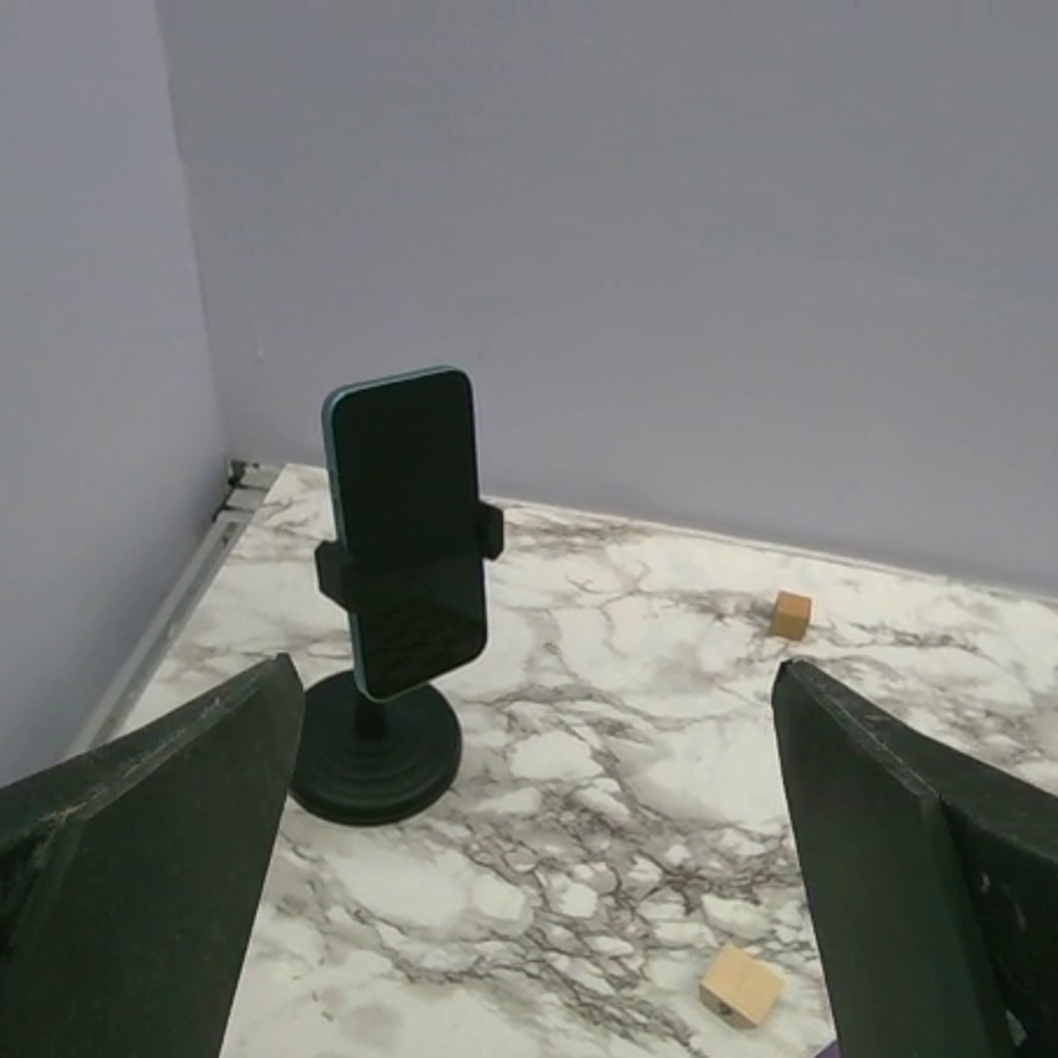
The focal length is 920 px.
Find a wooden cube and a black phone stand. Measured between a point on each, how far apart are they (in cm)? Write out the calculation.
Wooden cube: pixel (737, 989), depth ≈ 46.9 cm
Black phone stand: pixel (374, 763), depth ≈ 54.3 cm
Gap in the image plane ≈ 22.8 cm
Depth gap = 54.3 - 46.9 = 7.4 cm
Distance = sqrt(gap in the image plane^2 + depth gap^2) = sqrt(22.8^2 + 7.4^2) = 24.0 cm
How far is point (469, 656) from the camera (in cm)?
45.2
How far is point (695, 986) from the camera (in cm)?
48.6
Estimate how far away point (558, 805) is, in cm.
55.9
